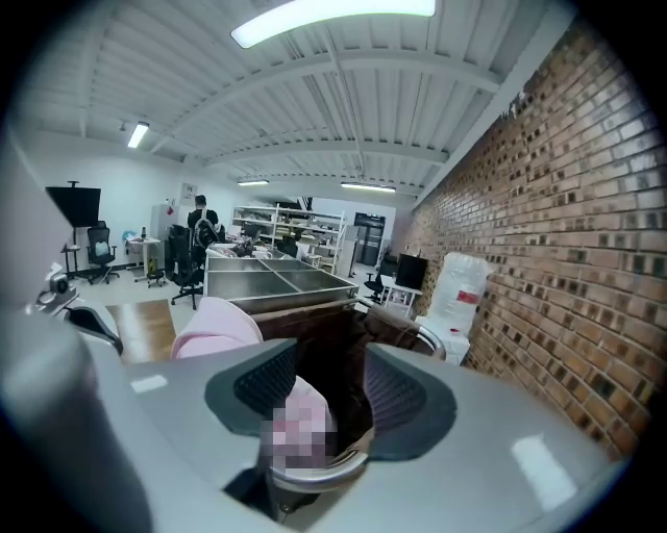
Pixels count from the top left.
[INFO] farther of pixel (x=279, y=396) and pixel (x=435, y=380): Pixel (x=279, y=396)
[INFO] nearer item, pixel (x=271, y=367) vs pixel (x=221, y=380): Pixel (x=221, y=380)
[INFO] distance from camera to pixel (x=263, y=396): 2.3 inches
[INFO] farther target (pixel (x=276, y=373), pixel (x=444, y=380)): Pixel (x=276, y=373)
